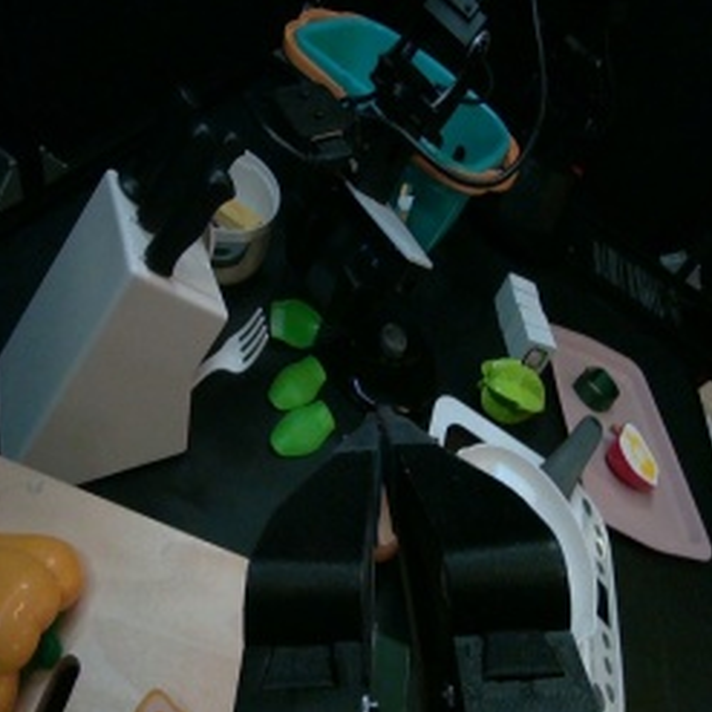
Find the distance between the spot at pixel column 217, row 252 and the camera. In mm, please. about 389 millimeters
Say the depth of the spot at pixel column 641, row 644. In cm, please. about 37.4 centimeters
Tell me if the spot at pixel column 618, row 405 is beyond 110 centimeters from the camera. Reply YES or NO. NO
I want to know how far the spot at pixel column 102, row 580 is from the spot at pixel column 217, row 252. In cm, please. about 26.1 centimeters
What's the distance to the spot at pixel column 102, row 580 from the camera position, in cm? about 16.4 centimeters
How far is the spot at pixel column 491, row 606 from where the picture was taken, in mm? about 71 millimeters
